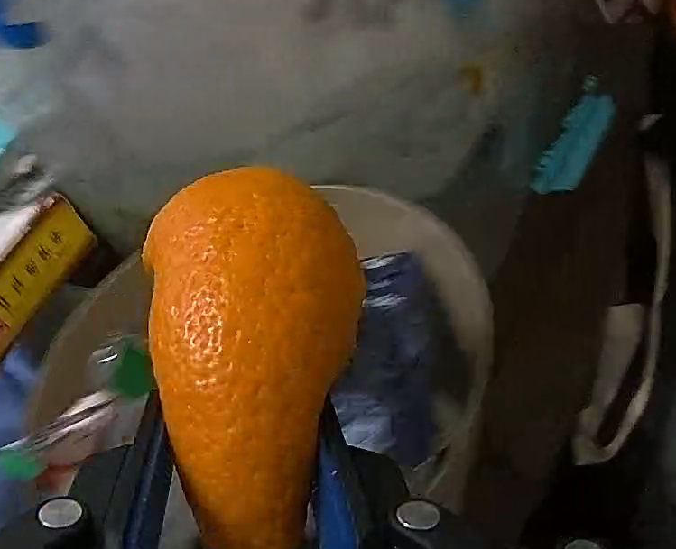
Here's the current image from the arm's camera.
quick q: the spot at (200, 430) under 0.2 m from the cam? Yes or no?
yes
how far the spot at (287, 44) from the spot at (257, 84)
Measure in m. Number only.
0.029
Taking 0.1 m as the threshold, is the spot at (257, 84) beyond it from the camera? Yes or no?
yes
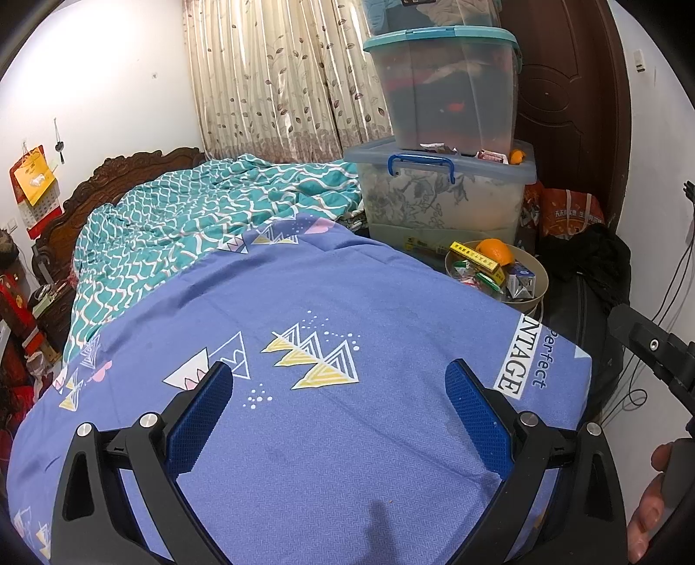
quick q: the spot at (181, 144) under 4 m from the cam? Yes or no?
yes
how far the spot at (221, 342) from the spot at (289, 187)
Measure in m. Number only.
0.733
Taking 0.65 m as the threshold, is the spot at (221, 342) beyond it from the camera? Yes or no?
no
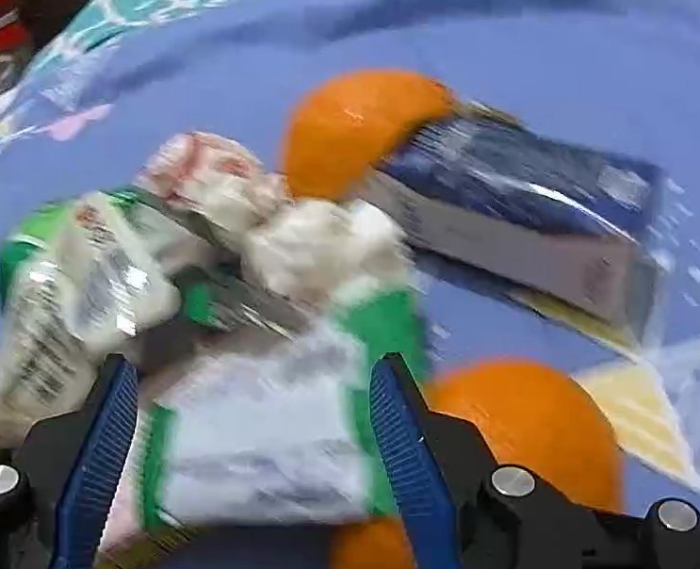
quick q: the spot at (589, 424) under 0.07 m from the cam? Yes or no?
no
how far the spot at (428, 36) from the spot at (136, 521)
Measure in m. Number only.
0.373
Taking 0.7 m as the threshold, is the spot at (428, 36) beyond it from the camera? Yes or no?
no
